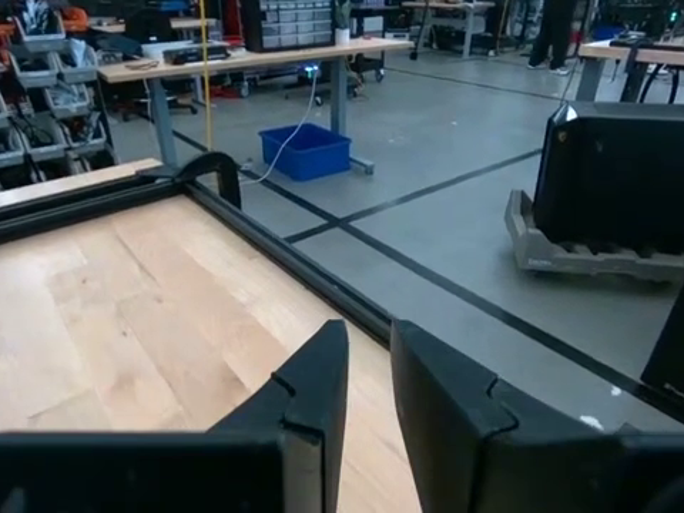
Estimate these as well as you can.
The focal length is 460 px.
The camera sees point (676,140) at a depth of 163.5 centimetres.
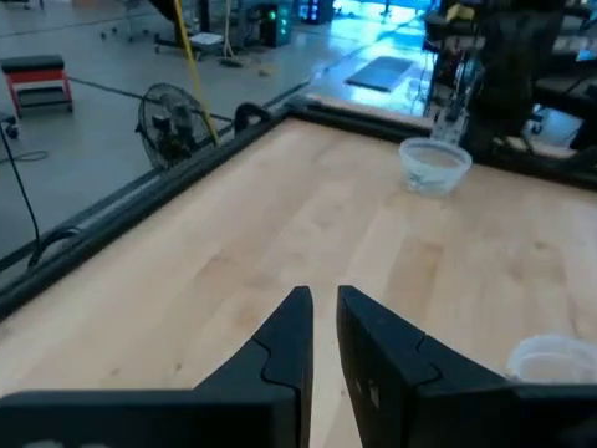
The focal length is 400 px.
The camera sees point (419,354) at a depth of 6.8 centimetres.
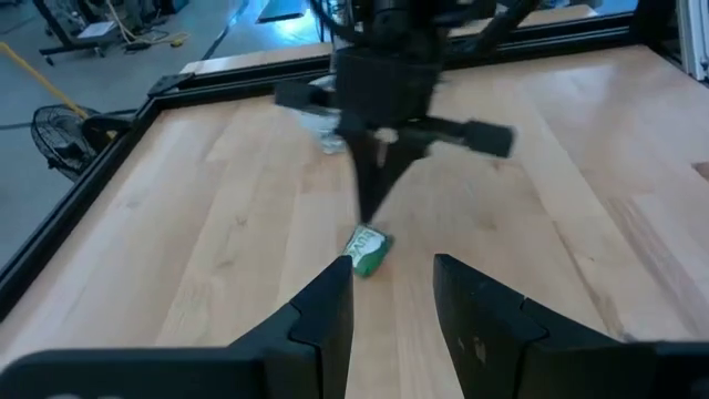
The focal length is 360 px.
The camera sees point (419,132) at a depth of 24.5 centimetres.
